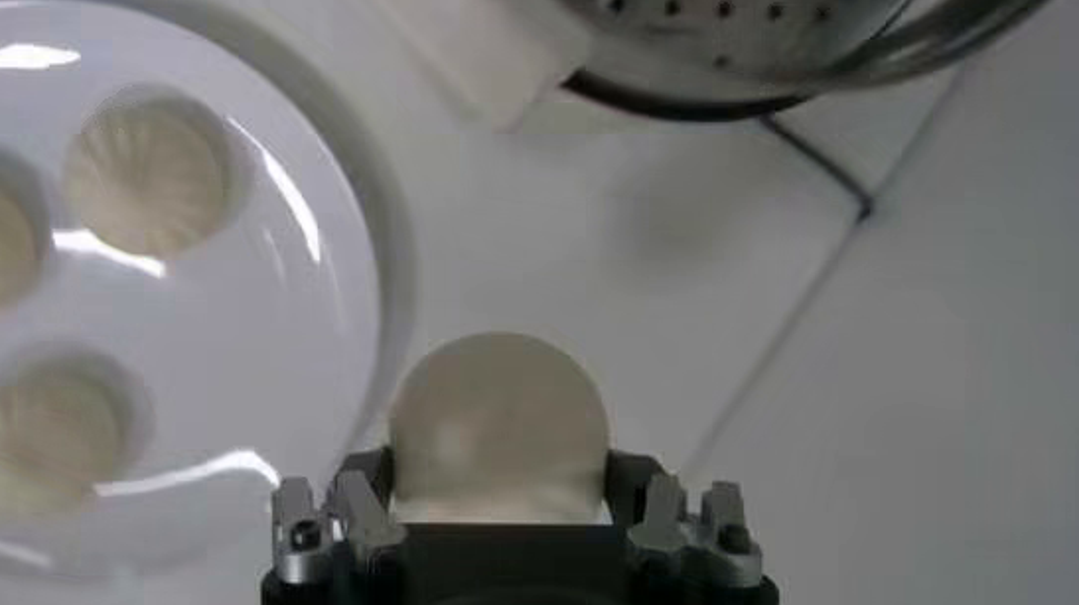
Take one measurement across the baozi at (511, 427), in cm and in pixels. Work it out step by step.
True span ≈ 7.7 cm
Edges: (389, 427), (608, 427)
Apparent span = 608 - 389 = 219 px
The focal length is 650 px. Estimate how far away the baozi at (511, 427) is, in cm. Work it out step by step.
Depth = focal length · true span / apparent span = 650 · 7.7 / 219 = 22.9 cm
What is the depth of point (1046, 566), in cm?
63.3
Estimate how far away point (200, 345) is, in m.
0.411
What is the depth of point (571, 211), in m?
0.454
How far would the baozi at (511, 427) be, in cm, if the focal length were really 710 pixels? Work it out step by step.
Depth = focal length · true span / apparent span = 710 · 7.7 / 219 = 25.0 cm
